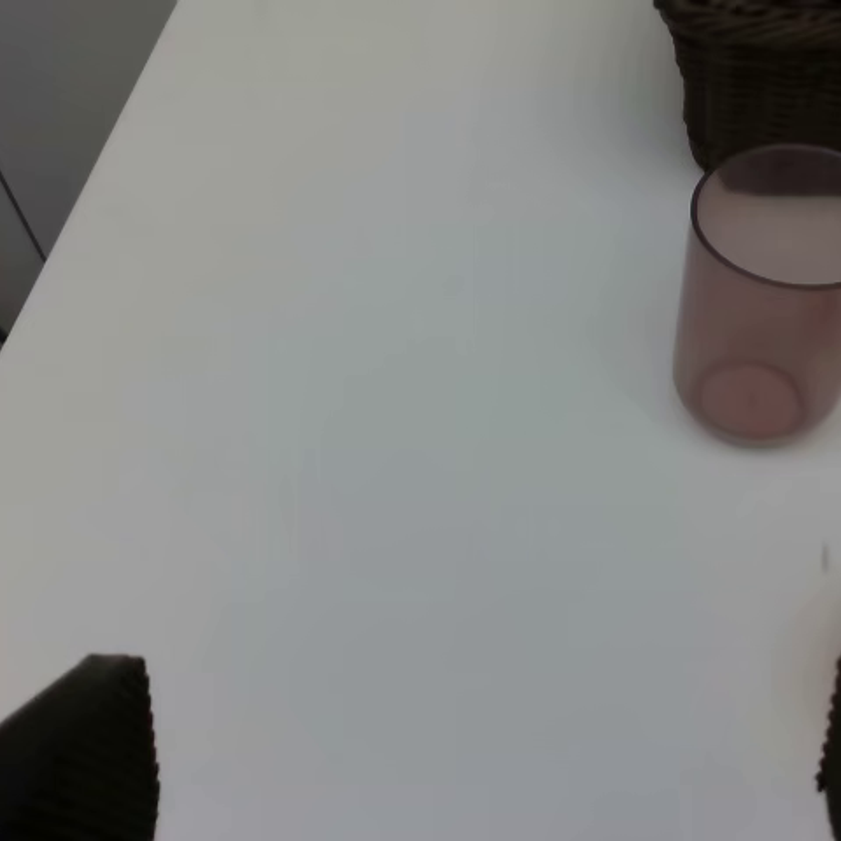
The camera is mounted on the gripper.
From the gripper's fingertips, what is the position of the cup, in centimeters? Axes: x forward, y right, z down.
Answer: (24.1, 11.1, -9.7)
